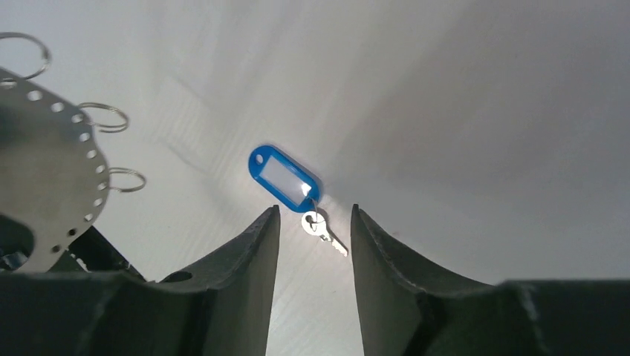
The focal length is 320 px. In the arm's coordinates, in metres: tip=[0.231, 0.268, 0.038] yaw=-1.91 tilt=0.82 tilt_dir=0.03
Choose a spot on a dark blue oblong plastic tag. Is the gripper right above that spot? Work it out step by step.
Dark blue oblong plastic tag: at (276, 172)
Spot straight below the gripper: (334, 201)
Error right in the image ≈ -0.035 m
Error up in the image ≈ 0.014 m
Image right, in the arm's axes = (cos(yaw), sin(yaw)) = (cos(-1.91), sin(-1.91)) = (-0.333, -0.943)
Image up, in the arm's axes = (-sin(yaw), cos(yaw)) = (0.943, -0.333)
Move = error right * image right + error up * image up = -0.035 * (-0.333, -0.943) + 0.014 * (0.943, -0.333) = (0.025, 0.028) m
New position = tip + move = (0.231, 0.268) + (0.025, 0.028) = (0.256, 0.296) m
Distance to move = sqrt(0.025^2 + 0.028^2) = 0.038 m
Lined up (within 0.02 m)? 0.038 >= 0.02, so no
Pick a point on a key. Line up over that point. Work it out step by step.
Key: at (313, 222)
Spot straight below the gripper: (334, 201)
Error right in the image ≈ -0.012 m
Error up in the image ≈ -0.014 m
Image right, in the arm's axes = (cos(yaw), sin(yaw)) = (cos(-1.91), sin(-1.91)) = (-0.333, -0.943)
Image up, in the arm's axes = (-sin(yaw), cos(yaw)) = (0.943, -0.333)
Move = error right * image right + error up * image up = -0.012 * (-0.333, -0.943) + (-0.014) * (0.943, -0.333) = (-0.009, 0.016) m
New position = tip + move = (0.231, 0.268) + (-0.009, 0.016) = (0.222, 0.284) m
Distance to move = sqrt((-0.009)^2 + 0.016^2) = 0.018 m
Lined up before moving (within 0.02 m)? 0.018 < 0.02, so yes
